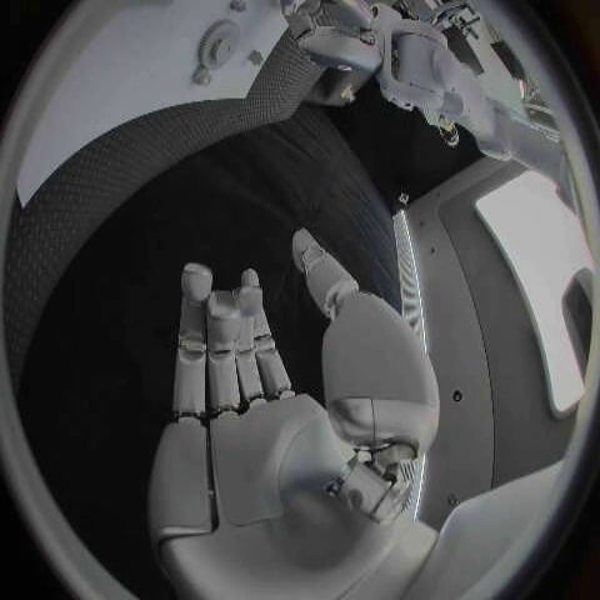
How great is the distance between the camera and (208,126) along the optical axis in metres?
0.232

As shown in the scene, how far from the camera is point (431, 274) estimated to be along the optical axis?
6.106ft

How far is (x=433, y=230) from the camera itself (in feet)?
6.566

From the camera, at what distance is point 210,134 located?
257mm

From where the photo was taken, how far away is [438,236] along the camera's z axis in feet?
6.177

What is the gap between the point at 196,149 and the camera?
25.3 centimetres

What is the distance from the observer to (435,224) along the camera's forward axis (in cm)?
197.6
